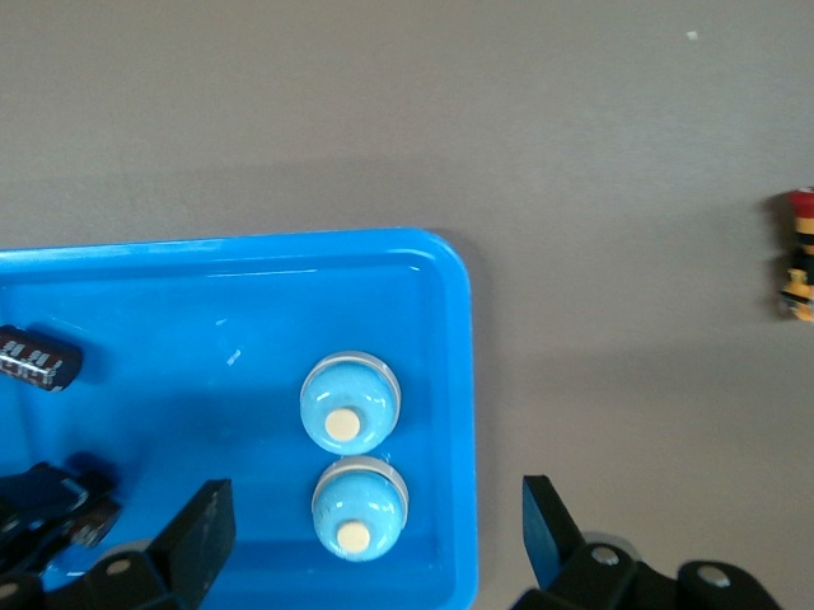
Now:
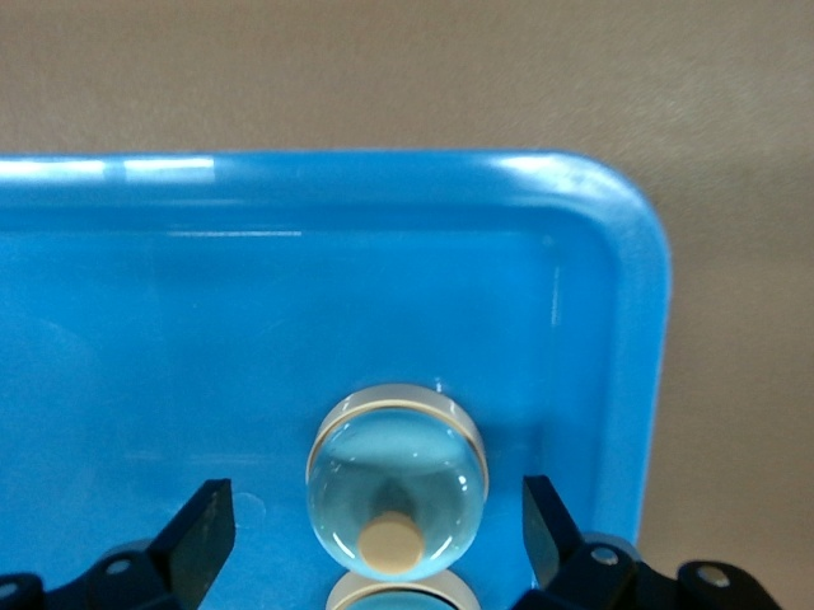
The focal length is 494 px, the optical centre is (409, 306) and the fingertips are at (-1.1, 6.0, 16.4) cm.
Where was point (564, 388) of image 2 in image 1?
[434, 351]
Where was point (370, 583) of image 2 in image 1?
[339, 467]
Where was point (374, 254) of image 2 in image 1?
[331, 281]
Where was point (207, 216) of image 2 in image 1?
[236, 265]
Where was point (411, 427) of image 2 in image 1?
[354, 369]
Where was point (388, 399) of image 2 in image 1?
[343, 357]
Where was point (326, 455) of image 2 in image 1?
[310, 387]
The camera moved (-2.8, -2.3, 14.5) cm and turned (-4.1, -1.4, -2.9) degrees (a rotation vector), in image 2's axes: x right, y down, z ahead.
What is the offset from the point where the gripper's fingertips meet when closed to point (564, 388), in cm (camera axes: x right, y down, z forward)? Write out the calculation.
Same point in image 1: (434, 351)
Lens distortion: small
With the camera's turn undone = (434, 351) rotated by (4.1, 1.4, 2.9) degrees = (445, 317)
Parallax in x = 445 − 564 = -119 px
Pixels from centre = 445 − 409 = 36 px
Depth = (focal length × move right − pixels from centre × move ahead) / parallax = (494 × (-2.8) − 36 × 14.5) / (-119) = (-1383.2 − 522) / (-119) = -1905.2 / (-119) = 16.0 cm
Right of the camera = (x − centre x) × depth / focal length = (564 − 409) × 16.0 / 494 = 5.0 cm
Down from the camera = (y − centre y) × depth / focal length = (388 − 306) × 16.0 / 494 = 2.7 cm
Offset = (right, down, depth) − fingertips = (5.0, 2.7, 16.0) − (-1.1, 6.0, 16.4) = (6.1, -3.3, -0.4) cm
Between the fingers? no
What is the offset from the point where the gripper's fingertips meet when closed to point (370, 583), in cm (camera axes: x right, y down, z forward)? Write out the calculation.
Same point in image 1: (339, 467)
Lens distortion: small
With the camera's turn undone = (339, 467) rotated by (4.1, 1.4, 2.9) degrees = (346, 425)
Parallax in y = 425 − 583 = -158 px
Pixels from centre = 425 − 306 = 119 px
Depth = (focal length × move down − pixels from centre × move ahead) / parallax = (494 × (-2.3) − 119 × 14.5) / (-158) = (-1136.2 − 1725.5) / (-158) = -2861.7 / (-158) = 18.1 cm
Right of the camera = (x − centre x) × depth / focal length = (370 − 409) × 18.1 / 494 = -1.4 cm
Down from the camera = (y − centre y) × depth / focal length = (583 − 306) × 18.1 / 494 = 10.1 cm
Offset = (right, down, depth) − fingertips = (-1.4, 10.1, 18.1) − (-1.1, 6.0, 16.4) = (-0.3, 4.1, 1.7) cm
Between the fingers? no
